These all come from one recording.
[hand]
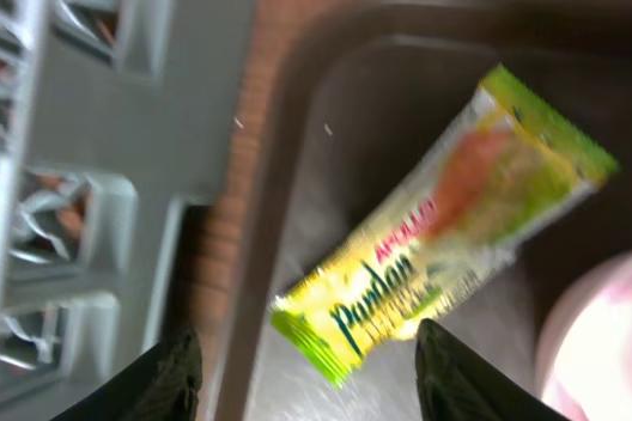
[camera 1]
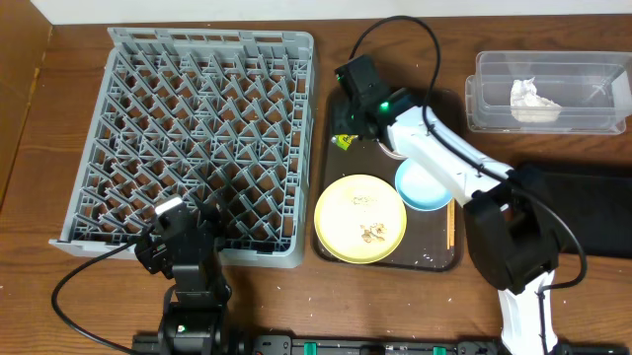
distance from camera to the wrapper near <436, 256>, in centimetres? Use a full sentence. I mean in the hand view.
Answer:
Along the camera's viewing axis, the wrapper near <436, 256> is 14.9 centimeters out.
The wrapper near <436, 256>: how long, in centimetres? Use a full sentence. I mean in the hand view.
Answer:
Taking its longest dimension, the wrapper near <436, 256> measures about 13.5 centimeters.
